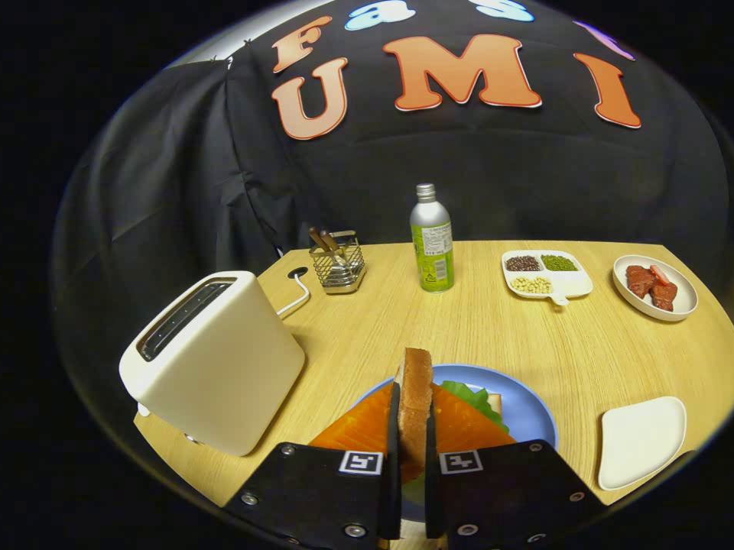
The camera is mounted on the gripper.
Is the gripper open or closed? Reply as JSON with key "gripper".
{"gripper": "closed"}
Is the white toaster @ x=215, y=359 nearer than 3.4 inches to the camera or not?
no
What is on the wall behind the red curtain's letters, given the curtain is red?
The curtain is black, not red.
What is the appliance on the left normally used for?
Toasting bread
